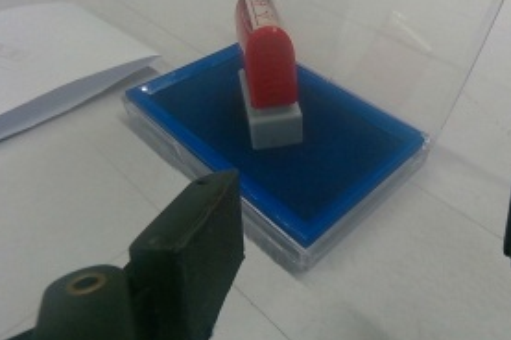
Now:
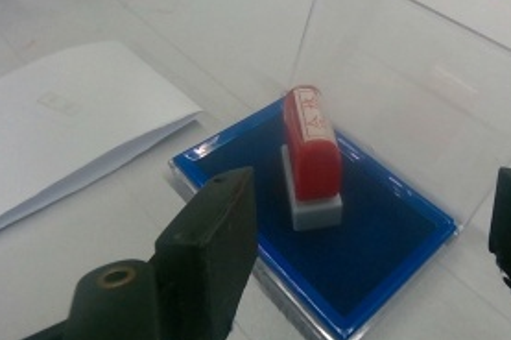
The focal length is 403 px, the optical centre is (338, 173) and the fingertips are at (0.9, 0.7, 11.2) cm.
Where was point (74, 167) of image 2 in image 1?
[18, 104]
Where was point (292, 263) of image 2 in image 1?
[251, 177]
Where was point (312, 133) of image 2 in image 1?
[262, 22]
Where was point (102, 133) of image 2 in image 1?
[50, 74]
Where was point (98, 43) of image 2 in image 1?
[51, 2]
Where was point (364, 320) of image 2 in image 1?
[328, 226]
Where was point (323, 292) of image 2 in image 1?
[285, 202]
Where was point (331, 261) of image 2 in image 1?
[292, 174]
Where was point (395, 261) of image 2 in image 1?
[360, 171]
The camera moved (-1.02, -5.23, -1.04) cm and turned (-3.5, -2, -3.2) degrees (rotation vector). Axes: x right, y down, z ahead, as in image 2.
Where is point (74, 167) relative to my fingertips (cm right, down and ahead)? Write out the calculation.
In image 1: (18, 104)
Lens distortion: small
Without the rotation = (18, 104) rotated by (3.5, 2, 3.2) degrees = (41, 63)
Shift in y = 63 - 167 = -104 px
Pixels from centre = 63 - 173 = -110 px
Depth = (focal length * move down - pixels from centre * move ahead) / shift = (403 * (-5.23) - (-110) * (-1.04)) / (-104) = (-2107.69 - 114.4) / (-104) = -2222.09 / (-104) = 21.4 cm
Right of the camera = (x - centre x) * depth / focal length = (74 - 338) * 21.4 / 403 = -14.0 cm
Down from the camera = (y - centre y) * depth / focal length = (167 - 173) * 21.4 / 403 = -0.3 cm
From the fingertips = (right, down, depth) - fingertips = (-14.0, -0.3, 21.4) - (0.9, 0.7, 11.2) = (-14.9, -1.0, 10.2) cm
Between the fingers? no
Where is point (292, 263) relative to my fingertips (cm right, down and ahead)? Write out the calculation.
In image 1: (251, 177)
Lens distortion: small
Without the rotation = (251, 177) rotated by (3.5, 2, 3.2) degrees = (266, 148)
Shift in y = 148 - 263 = -115 px
Pixels from centre = 148 - 173 = -25 px
Depth = (focal length * move down - pixels from centre * move ahead) / shift = (403 * (-5.23) - (-25) * (-1.04)) / (-115) = (-2107.69 - 26) / (-115) = -2133.69 / (-115) = 18.6 cm
Right of the camera = (x - centre x) * depth / focal length = (292 - 338) * 18.6 / 403 = -2.1 cm
Down from the camera = (y - centre y) * depth / focal length = (263 - 173) * 18.6 / 403 = 4.2 cm
From the fingertips = (right, down, depth) - fingertips = (-2.1, 4.2, 18.6) - (0.9, 0.7, 11.2) = (-3.0, 3.5, 7.4) cm
Between the fingers? no
